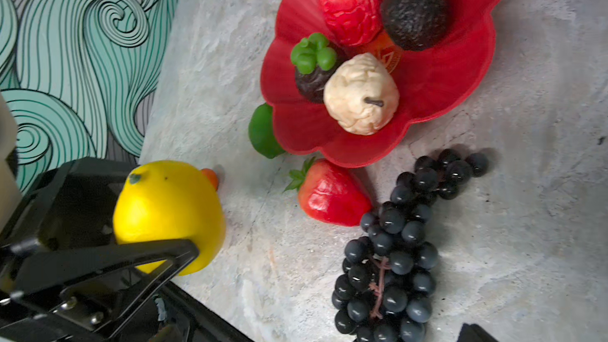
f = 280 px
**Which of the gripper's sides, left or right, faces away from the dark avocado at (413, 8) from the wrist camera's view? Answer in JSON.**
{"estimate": "left"}

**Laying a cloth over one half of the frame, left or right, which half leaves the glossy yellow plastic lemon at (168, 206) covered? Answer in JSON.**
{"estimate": "left"}

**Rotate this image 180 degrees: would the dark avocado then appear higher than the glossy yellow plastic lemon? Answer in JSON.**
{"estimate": "no"}

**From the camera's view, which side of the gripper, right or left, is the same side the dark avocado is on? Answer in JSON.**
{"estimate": "right"}

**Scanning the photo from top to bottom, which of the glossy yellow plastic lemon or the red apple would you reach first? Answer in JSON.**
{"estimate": "the red apple"}

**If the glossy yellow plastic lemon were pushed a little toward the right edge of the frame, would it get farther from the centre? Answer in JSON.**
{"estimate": "no"}

